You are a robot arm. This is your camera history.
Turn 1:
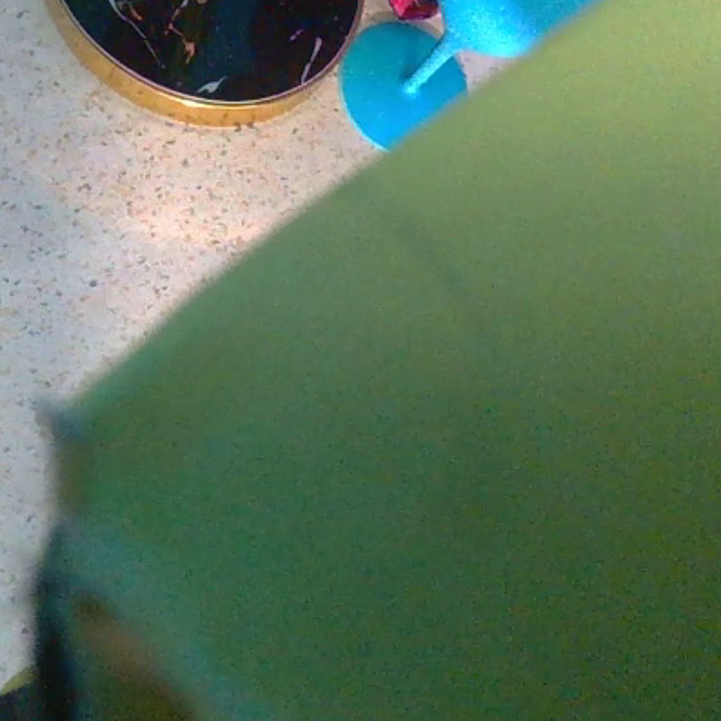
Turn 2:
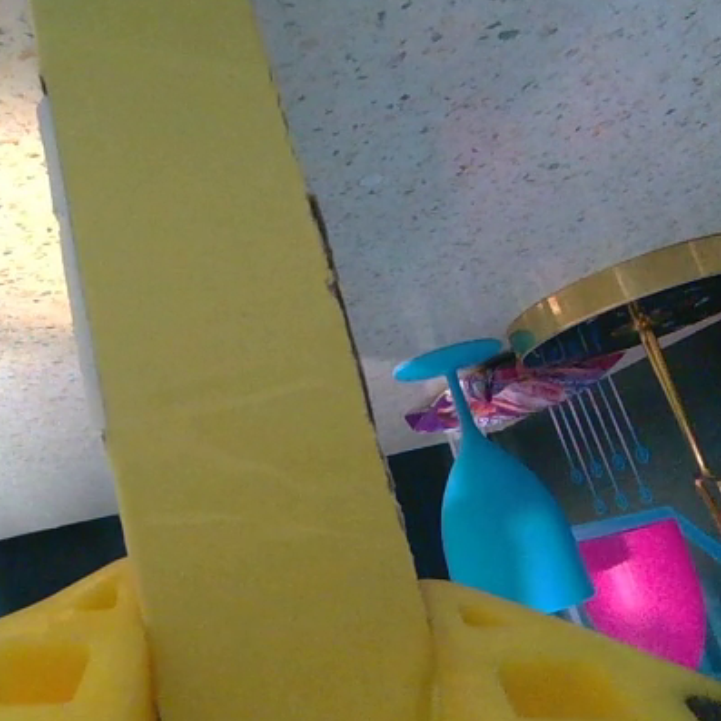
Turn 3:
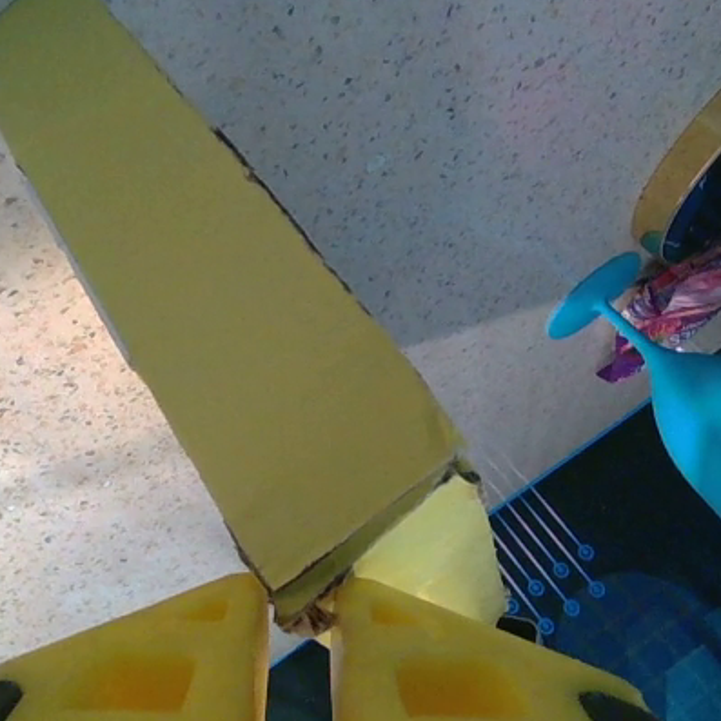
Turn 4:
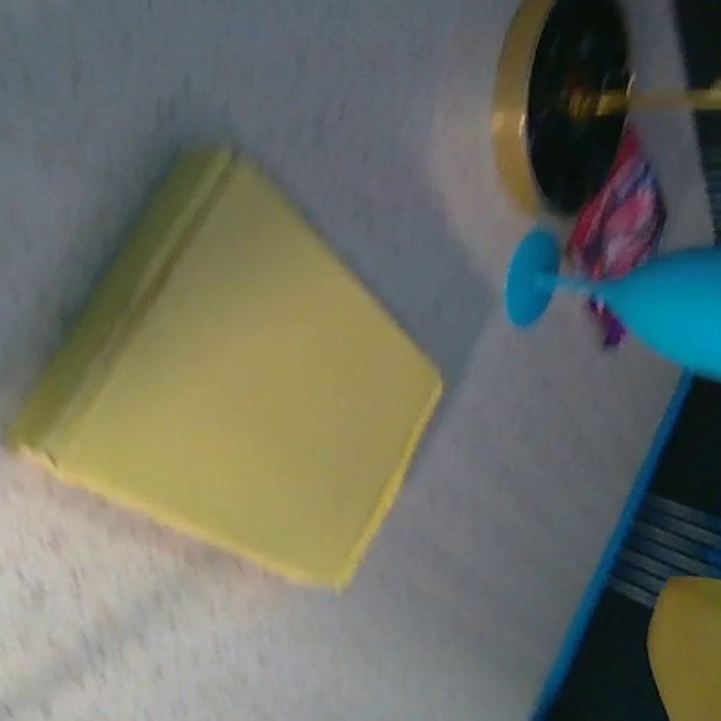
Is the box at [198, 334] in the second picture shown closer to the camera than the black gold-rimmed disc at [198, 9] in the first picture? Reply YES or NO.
YES

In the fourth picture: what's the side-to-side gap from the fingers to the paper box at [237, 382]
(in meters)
0.026 left

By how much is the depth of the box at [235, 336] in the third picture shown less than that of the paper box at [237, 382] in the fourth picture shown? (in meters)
0.192

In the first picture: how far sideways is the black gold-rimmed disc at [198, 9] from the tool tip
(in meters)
0.048 left

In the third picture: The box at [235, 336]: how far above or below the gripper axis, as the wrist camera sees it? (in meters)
0.030 up

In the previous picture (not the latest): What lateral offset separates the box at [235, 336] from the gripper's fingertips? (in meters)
0.009 left

